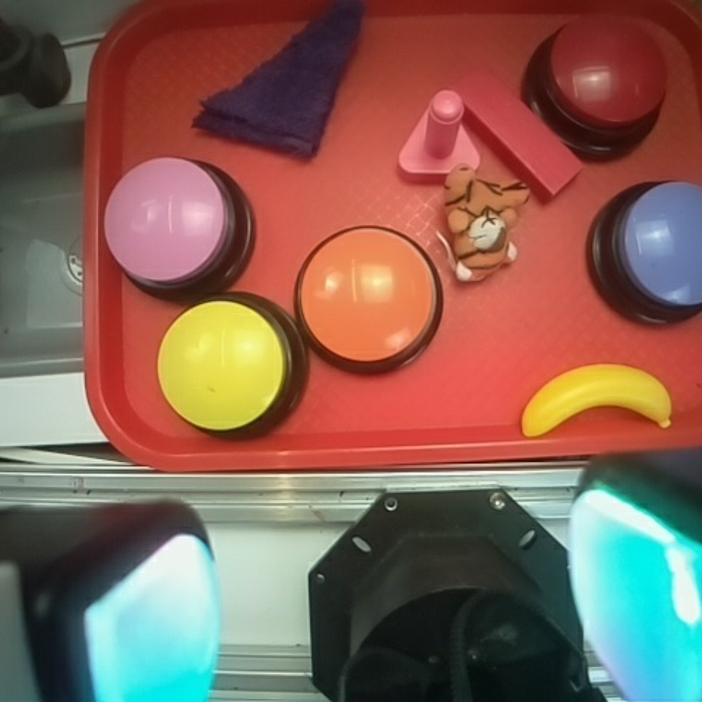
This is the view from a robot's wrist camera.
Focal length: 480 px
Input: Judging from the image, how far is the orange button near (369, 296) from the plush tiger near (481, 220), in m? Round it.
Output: about 0.07 meters
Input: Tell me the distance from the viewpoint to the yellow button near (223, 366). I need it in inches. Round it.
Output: about 10 inches
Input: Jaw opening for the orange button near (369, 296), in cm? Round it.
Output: about 8 centimeters
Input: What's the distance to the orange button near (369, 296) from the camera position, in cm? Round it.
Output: about 26 centimeters
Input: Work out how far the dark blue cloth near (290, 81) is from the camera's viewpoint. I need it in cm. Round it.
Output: about 28 centimeters
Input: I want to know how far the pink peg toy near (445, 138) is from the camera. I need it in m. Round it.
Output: about 0.26 meters
